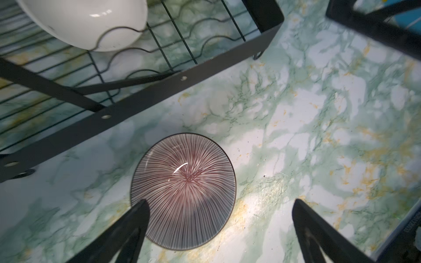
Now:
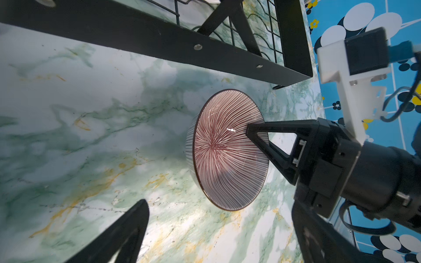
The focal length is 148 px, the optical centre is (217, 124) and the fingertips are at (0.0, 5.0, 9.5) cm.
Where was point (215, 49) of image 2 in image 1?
[120, 107]
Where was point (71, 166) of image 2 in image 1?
[91, 221]
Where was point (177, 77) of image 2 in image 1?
[135, 126]
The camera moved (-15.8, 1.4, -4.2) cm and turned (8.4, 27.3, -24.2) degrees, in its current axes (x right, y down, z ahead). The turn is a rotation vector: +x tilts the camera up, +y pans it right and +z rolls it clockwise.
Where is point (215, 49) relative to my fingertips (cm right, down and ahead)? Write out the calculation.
Same point in image 1: (120, 107)
Lens distortion: small
Without the rotation = (120, 107) rotated by (-8.4, -27.3, 24.2) degrees = (-6, 44)
Parallax in x = -6 - 215 = -221 px
Pixels from centre = -6 - 217 = -223 px
Depth = (focal length * move right - pixels from centre * move ahead) / parallax = (148 * (-15.8) - (-223) * (-4.2)) / (-221) = (-2338.4 - 936.6) / (-221) = -3275 / (-221) = 14.8 cm
Right of the camera ≈ -0.2 cm
Down from the camera ≈ -7.0 cm
From the fingertips = (right, down, depth) - fingertips = (-0.2, -7.0, 14.8) - (0.0, 5.0, 9.5) = (-0.2, -12.0, 5.3) cm
Between the fingers? no
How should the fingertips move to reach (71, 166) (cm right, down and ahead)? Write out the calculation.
Same point in image 1: (91, 221)
Lens distortion: small
Without the rotation = (91, 221) rotated by (-8.4, -27.3, 24.2) degrees = (-333, 230)
Parallax in x = -333 - 71 = -404 px
Pixels from centre = -333 - 217 = -550 px
Depth = (focal length * move right - pixels from centre * move ahead) / parallax = (148 * (-15.8) - (-550) * (-4.2)) / (-404) = (-2338.4 - 2310) / (-404) = -4648.4 / (-404) = 11.5 cm
Right of the camera ≈ -11.4 cm
Down from the camera ≈ 3.1 cm
From the fingertips = (right, down, depth) - fingertips = (-11.4, 3.1, 11.5) - (0.0, 5.0, 9.5) = (-11.4, -1.9, 2.0) cm
Between the fingers? no
